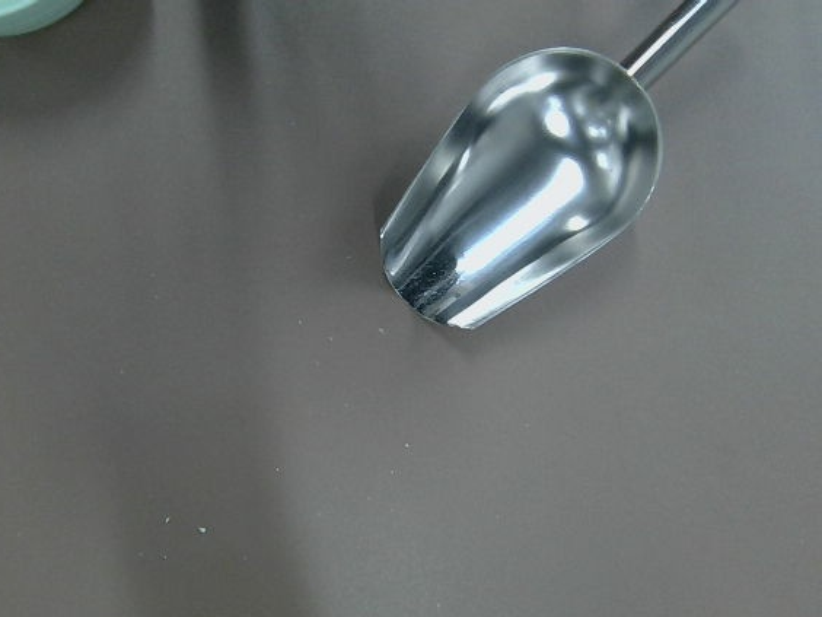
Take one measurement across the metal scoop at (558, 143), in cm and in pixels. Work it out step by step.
Real size: about 9.8 cm
Opposite edges: (484, 85), (641, 207)
Size in the image = sqrt((641 - 484)^2 + (207 - 85)^2) = 199 px
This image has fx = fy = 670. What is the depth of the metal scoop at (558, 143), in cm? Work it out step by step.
Distance = focal length * real size / size in the image = 670 * 9.8 / 199 = 33.0 cm
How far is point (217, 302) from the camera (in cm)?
36.1
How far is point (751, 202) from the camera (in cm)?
36.0
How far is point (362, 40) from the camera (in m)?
0.36
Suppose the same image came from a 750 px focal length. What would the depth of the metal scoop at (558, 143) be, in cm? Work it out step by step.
Distance = focal length * real size / size in the image = 750 * 9.8 / 199 = 36.9 cm
